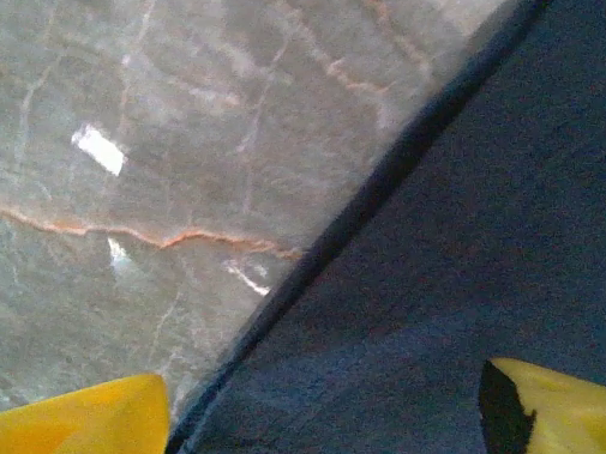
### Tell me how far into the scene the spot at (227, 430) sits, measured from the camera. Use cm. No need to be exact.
11 centimetres

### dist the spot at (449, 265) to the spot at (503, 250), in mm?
11 millimetres

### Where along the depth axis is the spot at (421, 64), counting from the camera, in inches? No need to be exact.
3 inches

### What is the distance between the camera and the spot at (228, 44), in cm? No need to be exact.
8 centimetres

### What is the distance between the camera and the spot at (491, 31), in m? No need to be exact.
0.08 metres

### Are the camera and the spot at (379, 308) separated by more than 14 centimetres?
nope

